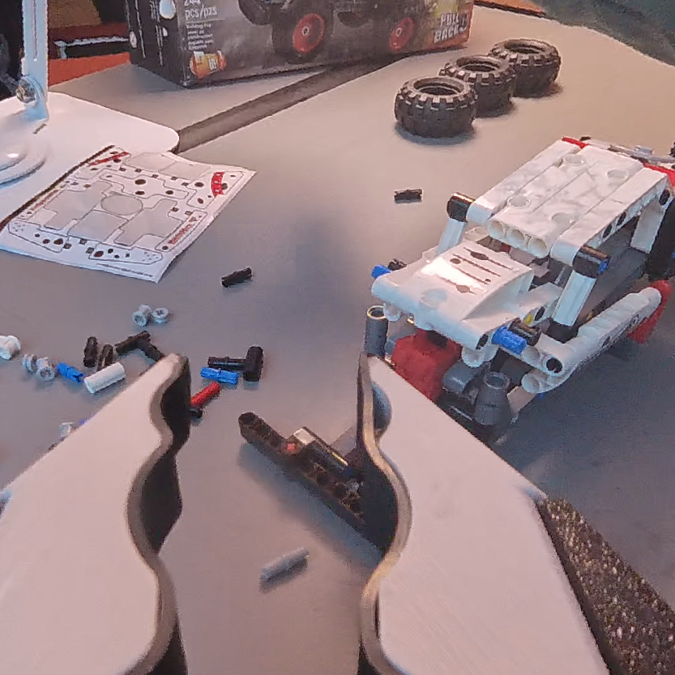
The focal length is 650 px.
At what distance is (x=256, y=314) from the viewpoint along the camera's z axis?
12.38 inches

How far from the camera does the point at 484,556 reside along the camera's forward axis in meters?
0.084

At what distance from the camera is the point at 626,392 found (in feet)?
0.920

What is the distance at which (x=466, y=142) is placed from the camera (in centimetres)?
47.9

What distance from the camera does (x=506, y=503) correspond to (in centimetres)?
9.4

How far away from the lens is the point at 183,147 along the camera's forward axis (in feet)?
1.517

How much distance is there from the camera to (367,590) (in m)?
0.079

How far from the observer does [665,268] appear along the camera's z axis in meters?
0.264
